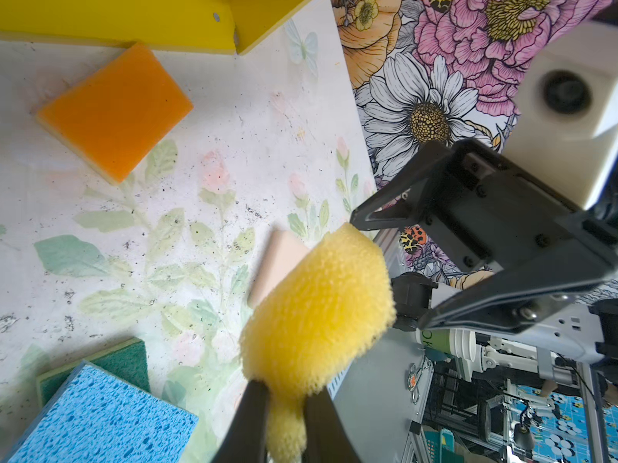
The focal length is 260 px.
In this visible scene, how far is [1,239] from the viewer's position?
0.17 meters

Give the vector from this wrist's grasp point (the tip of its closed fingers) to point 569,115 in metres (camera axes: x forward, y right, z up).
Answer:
(0.030, 0.124, 0.096)

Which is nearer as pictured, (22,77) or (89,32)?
(22,77)

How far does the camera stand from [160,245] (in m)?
0.26

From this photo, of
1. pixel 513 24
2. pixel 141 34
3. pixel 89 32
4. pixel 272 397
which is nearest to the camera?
pixel 272 397

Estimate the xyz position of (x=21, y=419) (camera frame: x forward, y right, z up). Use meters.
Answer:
(0.174, -0.208, -0.127)

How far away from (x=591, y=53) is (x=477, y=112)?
1.905ft

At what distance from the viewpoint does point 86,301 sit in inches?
8.09

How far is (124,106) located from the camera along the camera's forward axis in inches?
8.59

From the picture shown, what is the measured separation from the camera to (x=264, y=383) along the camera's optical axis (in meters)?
0.07

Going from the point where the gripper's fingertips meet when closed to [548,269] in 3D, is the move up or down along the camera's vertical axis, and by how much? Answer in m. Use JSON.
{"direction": "up", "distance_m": 0.032}

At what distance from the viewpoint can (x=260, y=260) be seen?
36.3 centimetres

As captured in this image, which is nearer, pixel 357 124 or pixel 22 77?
pixel 22 77

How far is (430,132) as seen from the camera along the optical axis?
658 mm

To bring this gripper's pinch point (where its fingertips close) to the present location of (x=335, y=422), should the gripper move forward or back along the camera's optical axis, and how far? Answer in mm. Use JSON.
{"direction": "back", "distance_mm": 26}

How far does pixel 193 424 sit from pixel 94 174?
0.23 metres

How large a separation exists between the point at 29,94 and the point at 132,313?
0.614 ft

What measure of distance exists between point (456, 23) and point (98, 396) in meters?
0.78

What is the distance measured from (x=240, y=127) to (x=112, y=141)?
0.17m

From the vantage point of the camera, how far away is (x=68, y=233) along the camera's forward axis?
0.20 m

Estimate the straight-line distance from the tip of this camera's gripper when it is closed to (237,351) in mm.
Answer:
259

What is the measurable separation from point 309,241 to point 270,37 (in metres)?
0.32

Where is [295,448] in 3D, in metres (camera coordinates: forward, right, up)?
(0.072, -0.004, -0.055)

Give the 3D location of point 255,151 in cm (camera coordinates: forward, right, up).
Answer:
(36.6, -7.8, 10.9)

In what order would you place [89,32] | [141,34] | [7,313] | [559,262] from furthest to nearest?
1. [141,34]
2. [89,32]
3. [7,313]
4. [559,262]

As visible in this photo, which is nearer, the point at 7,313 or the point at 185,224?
the point at 7,313

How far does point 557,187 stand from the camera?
0.562 feet
